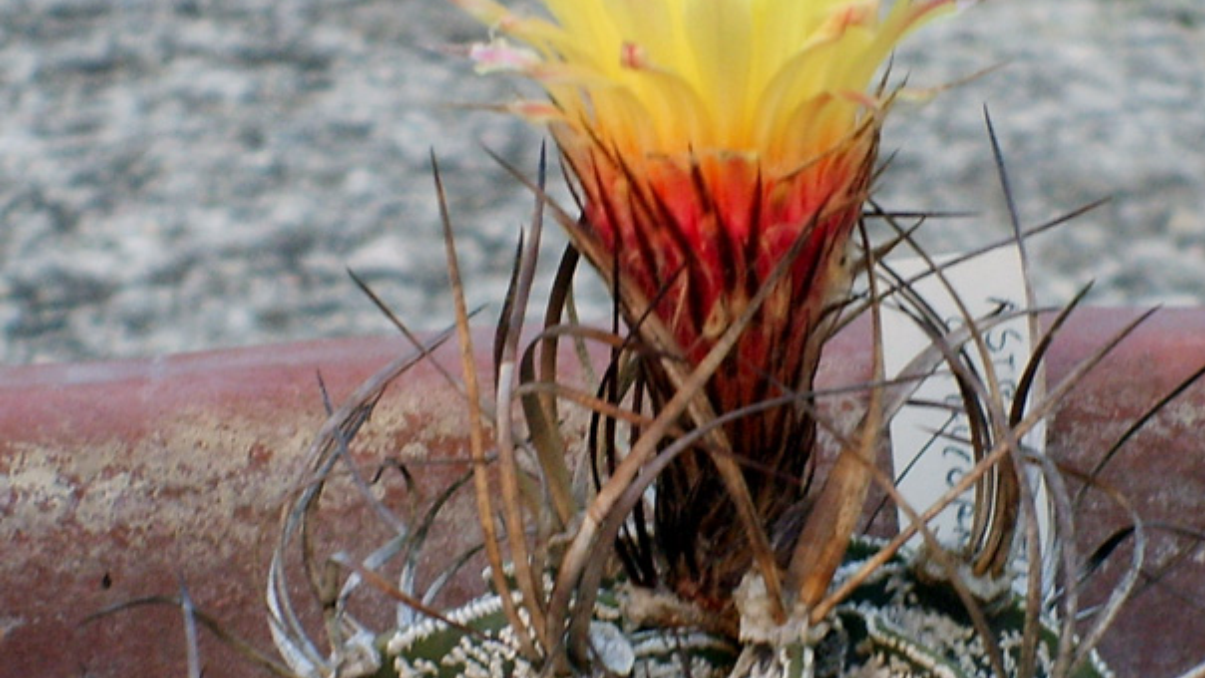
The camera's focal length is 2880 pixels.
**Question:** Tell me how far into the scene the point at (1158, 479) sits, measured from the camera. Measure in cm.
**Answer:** approx. 30.1 centimetres

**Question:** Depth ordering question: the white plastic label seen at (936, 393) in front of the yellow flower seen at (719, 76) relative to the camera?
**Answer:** no

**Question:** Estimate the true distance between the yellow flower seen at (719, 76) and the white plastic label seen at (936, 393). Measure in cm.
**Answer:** approx. 8.1 centimetres

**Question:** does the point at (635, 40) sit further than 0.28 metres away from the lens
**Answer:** no

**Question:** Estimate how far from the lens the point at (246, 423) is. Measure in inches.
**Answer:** approx. 11.9 inches

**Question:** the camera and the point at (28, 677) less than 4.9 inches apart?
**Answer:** no

